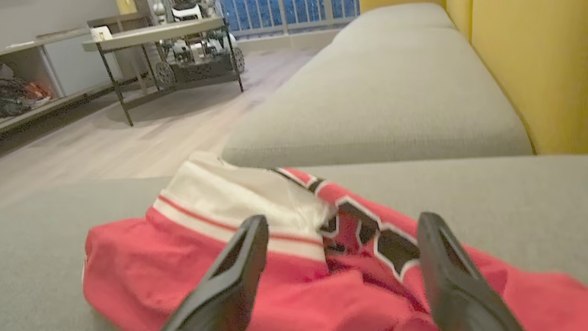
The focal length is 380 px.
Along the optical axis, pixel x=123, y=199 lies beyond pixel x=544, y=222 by 0.7 ft.
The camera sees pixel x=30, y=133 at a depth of 7.9 ft.
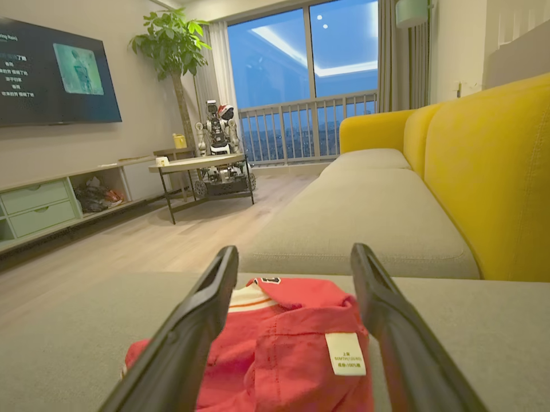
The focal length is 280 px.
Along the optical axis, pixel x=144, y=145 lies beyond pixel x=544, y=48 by 7.0 ft.
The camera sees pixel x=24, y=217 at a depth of 6.1 ft.
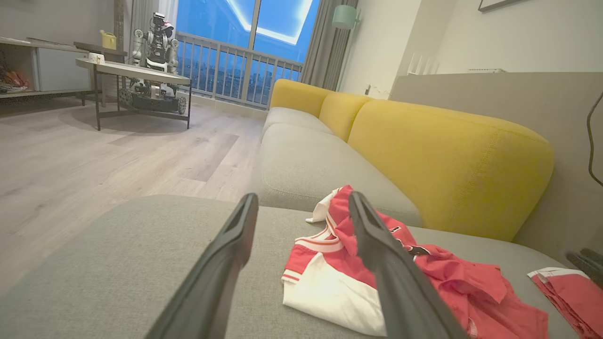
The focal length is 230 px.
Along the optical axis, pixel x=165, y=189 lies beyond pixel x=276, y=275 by 2.6 ft.
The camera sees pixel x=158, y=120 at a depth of 6.9 ft.
